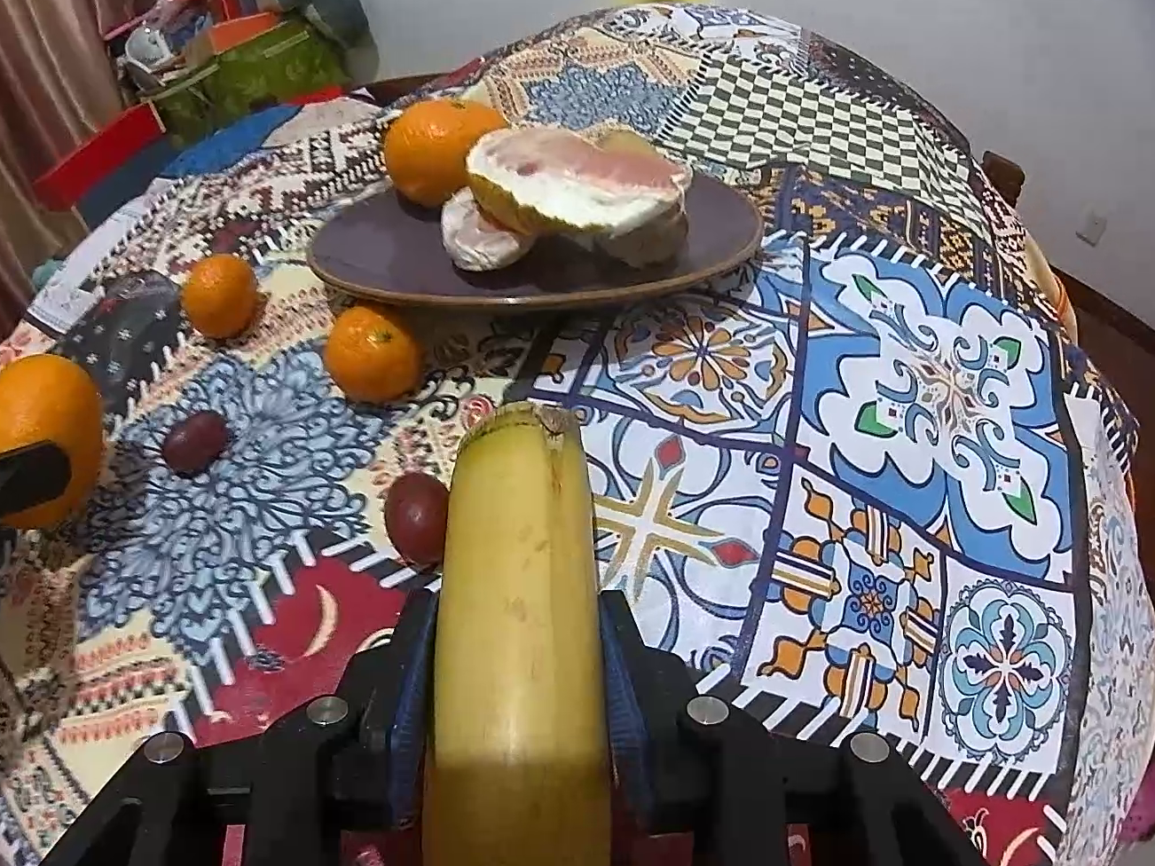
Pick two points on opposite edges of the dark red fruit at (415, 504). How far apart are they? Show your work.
True size ≈ 2.4 cm
Endpoints: (412, 563), (417, 472)
Apparent size = √((417 − 412)² + (563 − 472)²) = 91 px
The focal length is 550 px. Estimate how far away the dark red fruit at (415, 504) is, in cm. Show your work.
Depth = focal length × true size / apparent size = 550 × 2.4 / 91 = 14.5 cm
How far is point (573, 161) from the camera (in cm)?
16.4
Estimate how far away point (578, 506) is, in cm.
11.8
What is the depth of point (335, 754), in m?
0.072
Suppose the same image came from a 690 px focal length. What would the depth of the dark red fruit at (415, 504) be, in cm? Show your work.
Depth = focal length × true size / apparent size = 690 × 2.4 / 91 = 18.2 cm
